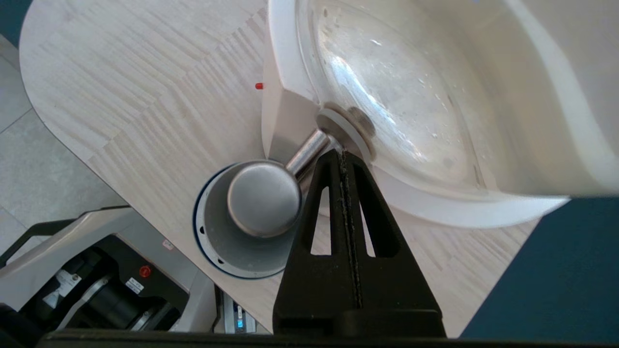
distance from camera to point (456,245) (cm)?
39.2 cm.
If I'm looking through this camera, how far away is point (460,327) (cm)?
37.8 cm.
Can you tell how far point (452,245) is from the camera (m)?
0.391 m.
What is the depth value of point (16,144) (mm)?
1045 mm.
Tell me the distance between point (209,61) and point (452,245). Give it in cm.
37.9 cm.
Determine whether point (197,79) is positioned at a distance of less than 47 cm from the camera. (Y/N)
Y.
